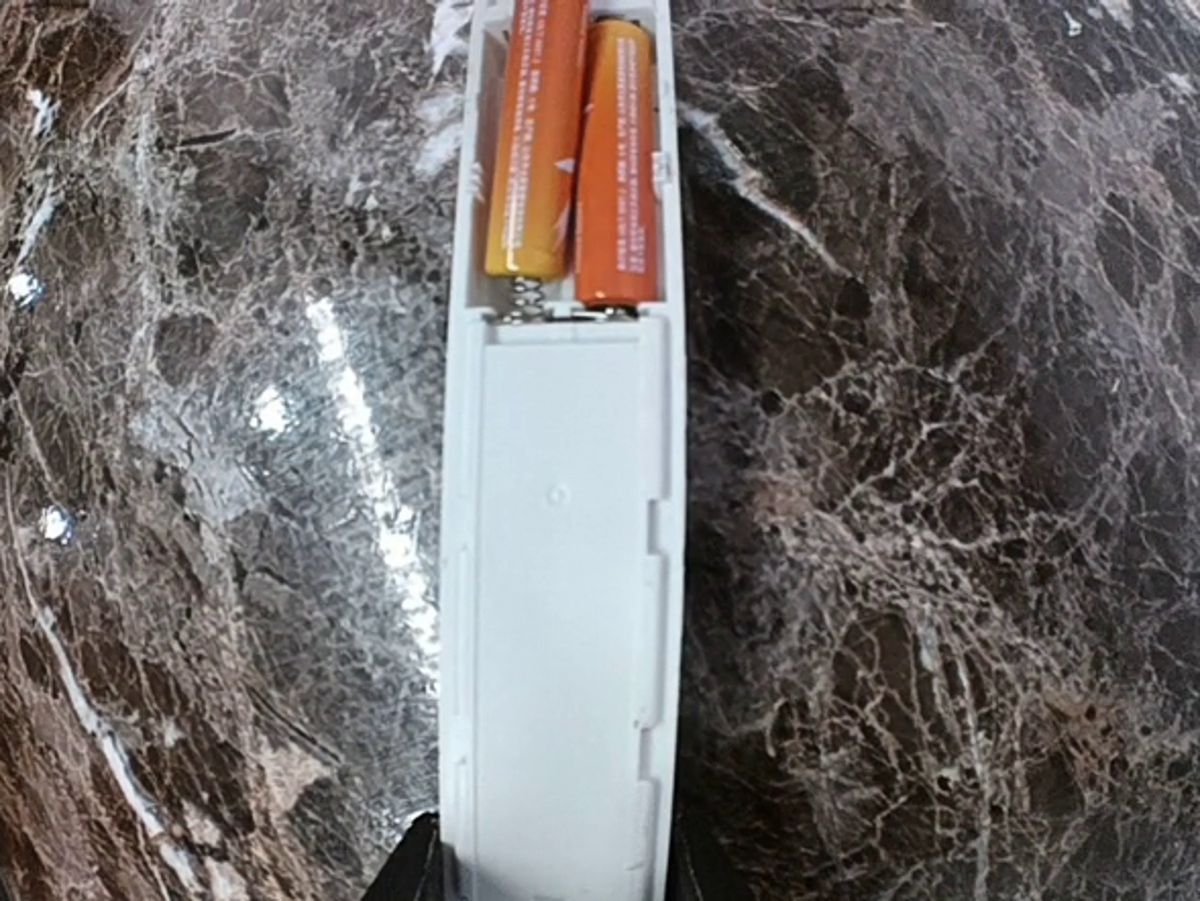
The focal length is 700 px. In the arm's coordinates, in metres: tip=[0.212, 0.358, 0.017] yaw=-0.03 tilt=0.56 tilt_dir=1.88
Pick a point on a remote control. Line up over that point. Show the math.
Remote control: pixel (559, 612)
Where the gripper would land: (558, 845)
Offset right in the image ≈ 0.004 m
Offset up in the image ≈ 0.037 m
Image right, in the arm's axes = (cos(yaw), sin(yaw)) = (cos(-0.03), sin(-0.03)) = (1.000, -0.030)
Image up, in the arm's axes = (-sin(yaw), cos(yaw)) = (0.030, 1.000)
Move = offset right * image right + offset up * image up = 0.004 * (1.000, -0.030) + 0.037 * (0.030, 1.000) = (0.005, 0.037) m
New position = tip + move = (0.212, 0.358) + (0.005, 0.037) = (0.217, 0.395) m
Distance to move = sqrt(0.005^2 + 0.037^2) = 0.037 m
Already lined up (within 0.02 m)? 0.037 >= 0.02, so no
